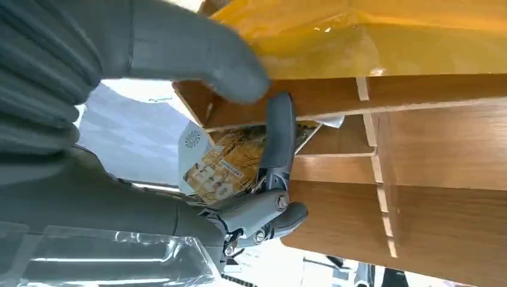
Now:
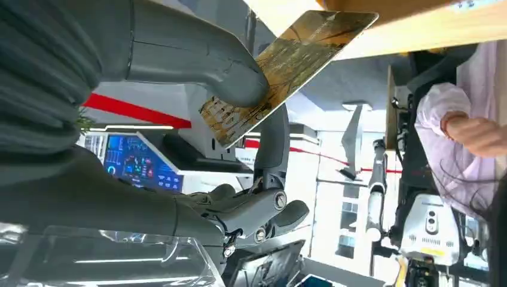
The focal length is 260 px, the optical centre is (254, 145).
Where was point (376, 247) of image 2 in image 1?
out of view
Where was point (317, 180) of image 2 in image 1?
[304, 260]
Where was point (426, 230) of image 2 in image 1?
out of view
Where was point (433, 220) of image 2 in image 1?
out of view
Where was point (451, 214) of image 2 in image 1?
out of view
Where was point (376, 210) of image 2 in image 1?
out of view
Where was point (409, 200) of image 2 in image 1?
out of view
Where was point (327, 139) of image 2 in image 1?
hidden
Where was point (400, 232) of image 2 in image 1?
out of view
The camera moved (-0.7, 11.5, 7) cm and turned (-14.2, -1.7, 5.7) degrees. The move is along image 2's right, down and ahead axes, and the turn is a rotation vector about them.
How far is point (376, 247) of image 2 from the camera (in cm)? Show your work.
In image 1: out of view, so can't triangulate
Depth by eye: about 510.8 cm
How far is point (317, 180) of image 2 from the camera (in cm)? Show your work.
In image 1: (304, 260)
Lens distortion: small
Corrected for the turn = (304, 260) rotated by (14.2, 1.7, -5.7) degrees = (316, 184)
Parallax in y = 184 - 180 = 4 px, too small to triangulate
Depth by eye: about 592.6 cm
